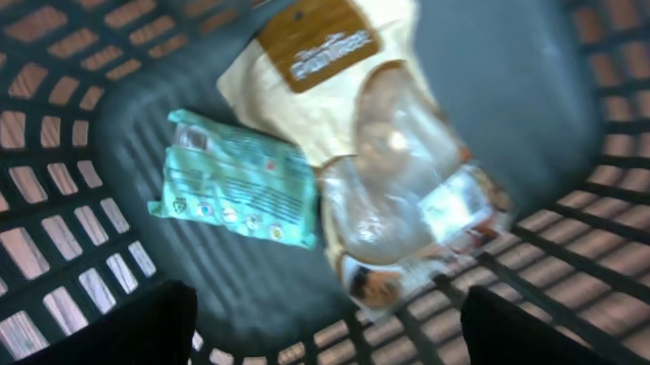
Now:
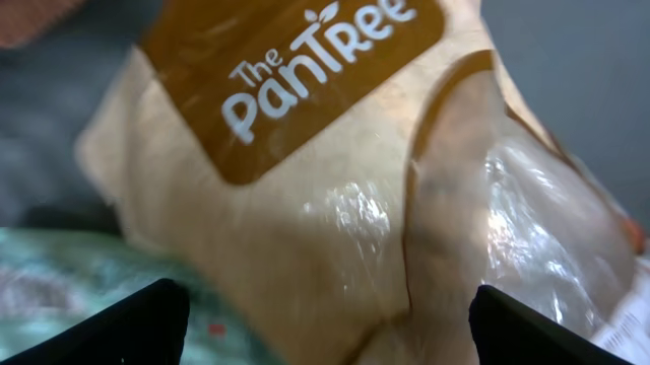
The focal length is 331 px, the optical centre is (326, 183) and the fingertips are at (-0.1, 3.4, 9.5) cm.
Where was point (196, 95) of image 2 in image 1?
[282, 60]
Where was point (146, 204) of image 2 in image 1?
[256, 99]
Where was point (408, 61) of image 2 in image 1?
[365, 58]
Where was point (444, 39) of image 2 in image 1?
[381, 52]
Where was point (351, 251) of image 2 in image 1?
[335, 124]
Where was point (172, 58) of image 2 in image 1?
[272, 45]
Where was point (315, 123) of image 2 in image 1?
[327, 74]
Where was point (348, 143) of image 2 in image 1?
[337, 84]
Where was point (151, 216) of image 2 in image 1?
[258, 104]
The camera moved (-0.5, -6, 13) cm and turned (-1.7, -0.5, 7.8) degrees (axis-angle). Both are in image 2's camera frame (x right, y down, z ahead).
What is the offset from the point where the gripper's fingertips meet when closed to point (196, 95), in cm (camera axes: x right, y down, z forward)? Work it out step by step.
Same point in image 1: (282, 60)
Lens distortion: small
Corrected for the turn = (282, 60) rotated by (1.7, 0.5, -7.8) degrees = (267, 56)
Shift in x = 267 − 196 = 71 px
Pixels from centre = 267 − 326 = -59 px
Depth = (focal length × move right − pixels from centre × move ahead) ÷ shift = (331 × (-0.5) − (-59) × 13) ÷ 71 = (-165.5 − (-767)) ÷ 71 = 601.5 ÷ 71 = 8.5 cm
Right of the camera = (x − centre x) × depth ÷ focal length = (196 − 326) × 8.5 ÷ 331 = -3.3 cm
Down from the camera = (y − centre y) × depth ÷ focal length = (95 − 183) × 8.5 ÷ 331 = -2.3 cm
From the fingertips = (right, down, depth) − fingertips = (-3.3, -2.3, 8.5) − (-0.1, 3.4, 9.5) = (-3.2, -5.7, -1.0) cm
Is that point where the fingertips would close? no
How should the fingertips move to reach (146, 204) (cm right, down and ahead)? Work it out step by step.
Same point in image 1: (256, 99)
Lens distortion: small
Corrected for the turn = (256, 99) rotated by (1.7, 0.5, -7.8) degrees = (247, 99)
Shift in y = 99 − 204 = -105 px
Pixels from centre = 99 − 183 = -84 px
Depth = (focal length × move down − pixels from centre × move ahead) ÷ shift = (331 × (-6) − (-84) × 13) ÷ (-105) = (-1986 − (-1092)) ÷ (-105) = -894 ÷ (-105) = 8.5 cm
Right of the camera = (x − centre x) × depth ÷ focal length = (146 − 326) × 8.5 ÷ 331 = -4.6 cm
Down from the camera = (y − centre y) × depth ÷ focal length = (204 − 183) × 8.5 ÷ 331 = 0.5 cm
From the fingertips = (right, down, depth) − fingertips = (-4.6, 0.5, 8.5) − (-0.1, 3.4, 9.5) = (-4.5, -2.9, -1.0) cm
Is that point where the fingertips would close? no
